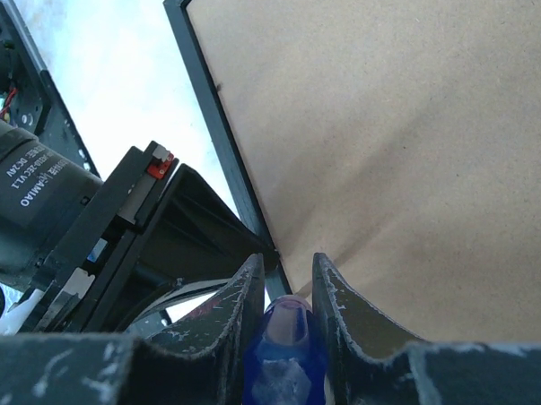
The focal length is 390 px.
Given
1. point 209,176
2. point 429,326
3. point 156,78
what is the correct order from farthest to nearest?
point 156,78, point 209,176, point 429,326

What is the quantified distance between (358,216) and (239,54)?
5.46 inches

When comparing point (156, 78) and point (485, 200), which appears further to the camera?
point (156, 78)

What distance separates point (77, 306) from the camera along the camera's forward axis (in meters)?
0.138

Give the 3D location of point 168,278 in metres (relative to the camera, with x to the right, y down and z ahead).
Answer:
(-0.043, 0.033, 0.169)

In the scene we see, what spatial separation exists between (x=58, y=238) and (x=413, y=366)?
0.153 metres

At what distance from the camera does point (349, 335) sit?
73mm

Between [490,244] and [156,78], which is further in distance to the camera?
[156,78]

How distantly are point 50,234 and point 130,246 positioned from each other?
0.094 ft

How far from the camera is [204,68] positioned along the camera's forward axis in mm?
284

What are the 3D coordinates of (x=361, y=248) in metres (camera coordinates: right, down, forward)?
(0.049, 0.025, 0.206)

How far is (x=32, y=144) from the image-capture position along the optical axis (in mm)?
166

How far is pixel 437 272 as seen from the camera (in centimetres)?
18.0

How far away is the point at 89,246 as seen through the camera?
0.468ft

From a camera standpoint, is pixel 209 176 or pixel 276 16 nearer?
pixel 276 16

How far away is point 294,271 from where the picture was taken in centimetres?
12.1

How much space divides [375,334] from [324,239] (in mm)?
148

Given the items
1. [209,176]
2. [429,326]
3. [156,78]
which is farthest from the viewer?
[156,78]

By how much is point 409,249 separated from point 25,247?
0.541 ft

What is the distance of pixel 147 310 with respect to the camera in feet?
0.546

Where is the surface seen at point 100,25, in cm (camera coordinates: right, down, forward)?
(-15.9, -16.7, 38.0)

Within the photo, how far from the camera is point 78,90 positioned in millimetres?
417

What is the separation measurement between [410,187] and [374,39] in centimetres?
7.7
